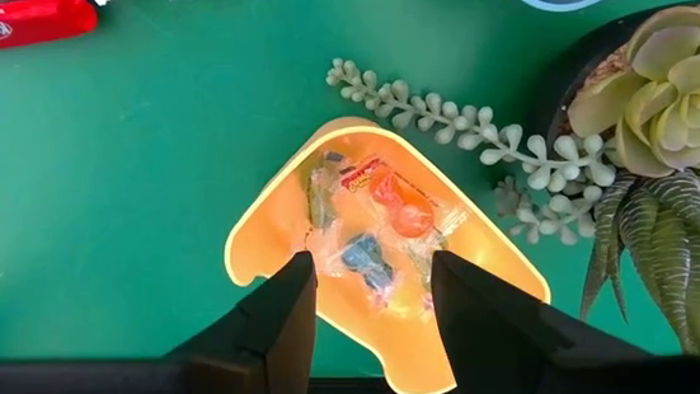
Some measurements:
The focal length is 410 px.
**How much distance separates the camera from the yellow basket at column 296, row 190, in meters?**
The depth is 0.218 m.

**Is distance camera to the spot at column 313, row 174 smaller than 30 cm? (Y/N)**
Y

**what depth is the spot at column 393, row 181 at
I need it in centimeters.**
The camera is 21.8 cm from the spot at column 393, row 181.

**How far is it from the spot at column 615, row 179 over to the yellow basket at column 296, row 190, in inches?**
They're about 5.7 in apart.

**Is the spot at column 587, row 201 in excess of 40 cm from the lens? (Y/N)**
N

